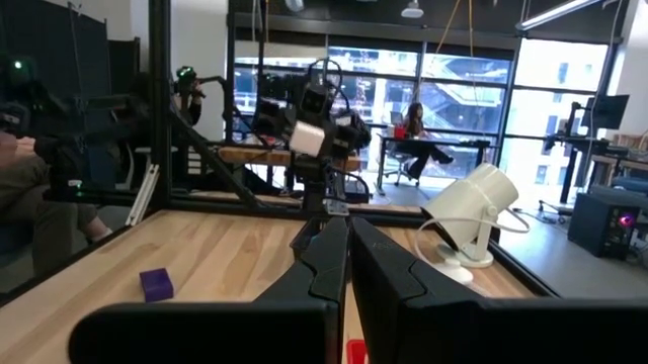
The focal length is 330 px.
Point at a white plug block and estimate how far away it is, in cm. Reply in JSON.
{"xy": [307, 140], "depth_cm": 54.4}
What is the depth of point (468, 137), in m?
4.15
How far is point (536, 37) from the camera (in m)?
3.90
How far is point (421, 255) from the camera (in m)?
0.63
